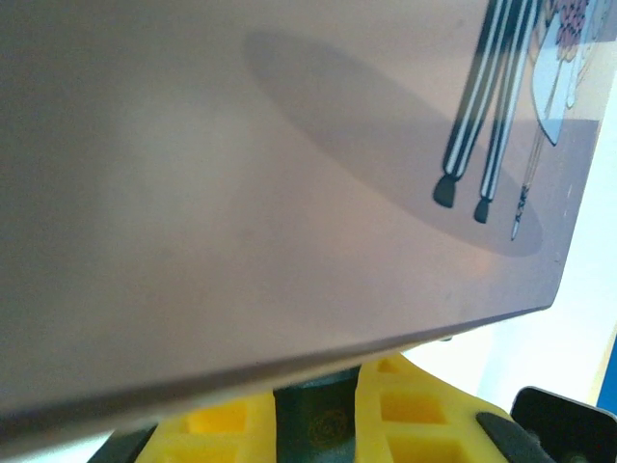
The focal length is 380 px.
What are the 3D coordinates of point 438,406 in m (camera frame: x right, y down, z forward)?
(0.022, 0.030, 0.064)

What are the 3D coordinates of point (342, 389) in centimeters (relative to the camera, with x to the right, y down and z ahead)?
(0.6, 3.0, 7.1)

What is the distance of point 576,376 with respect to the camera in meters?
0.498

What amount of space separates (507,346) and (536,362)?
4.0 centimetres

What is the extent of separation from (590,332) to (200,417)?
0.591 metres

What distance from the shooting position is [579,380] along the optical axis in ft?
1.629

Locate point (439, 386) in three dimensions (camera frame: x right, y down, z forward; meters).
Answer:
(0.024, 0.029, 0.070)

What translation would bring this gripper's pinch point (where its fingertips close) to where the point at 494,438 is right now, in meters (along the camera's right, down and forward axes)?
(0.025, -0.005, -0.039)

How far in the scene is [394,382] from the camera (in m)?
0.072

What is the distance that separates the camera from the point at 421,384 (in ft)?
0.232

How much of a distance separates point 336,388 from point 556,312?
56.5 centimetres

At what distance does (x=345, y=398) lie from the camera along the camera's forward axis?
70 mm

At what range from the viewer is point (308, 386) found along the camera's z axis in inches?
2.77

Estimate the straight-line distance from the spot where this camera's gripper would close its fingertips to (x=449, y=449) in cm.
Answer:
4.5

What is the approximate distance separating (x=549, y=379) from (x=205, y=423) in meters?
0.599

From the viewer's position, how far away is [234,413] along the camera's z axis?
0.207ft

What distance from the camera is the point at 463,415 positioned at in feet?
0.204

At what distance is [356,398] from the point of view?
0.066 m
